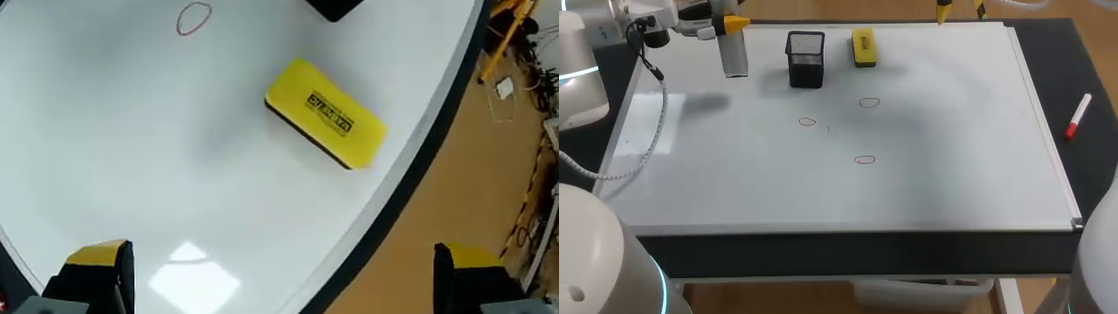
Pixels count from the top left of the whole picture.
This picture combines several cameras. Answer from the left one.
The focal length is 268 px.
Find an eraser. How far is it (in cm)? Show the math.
Location: (324, 113)
Edges: (277, 75), (376, 153)
Size in the image = sqrt((376 - 277)^2 + (153 - 75)^2) = 126 px
Actual size: about 11.1 cm
Depth = focal length * actual size / size in the image = 268 * 11.1 / 126 = 23.6 cm
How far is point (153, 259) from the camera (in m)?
0.204
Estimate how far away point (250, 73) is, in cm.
24.9
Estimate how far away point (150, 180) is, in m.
0.216
